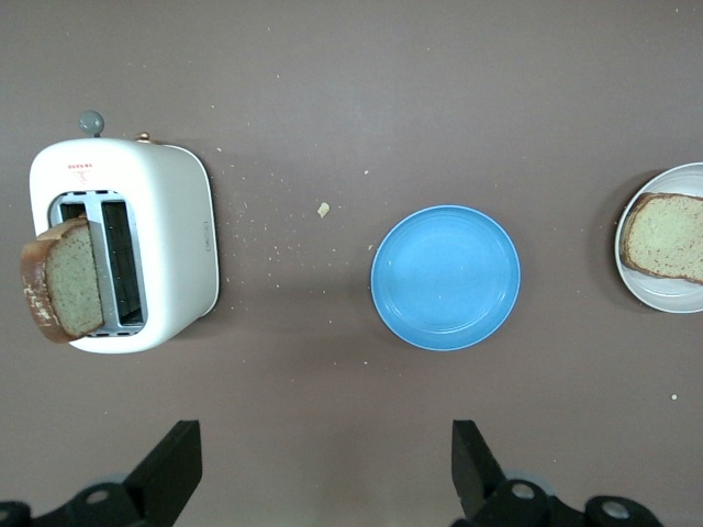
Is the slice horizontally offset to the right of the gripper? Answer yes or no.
No
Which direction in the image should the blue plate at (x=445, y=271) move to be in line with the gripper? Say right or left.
left
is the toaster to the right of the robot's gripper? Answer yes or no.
No
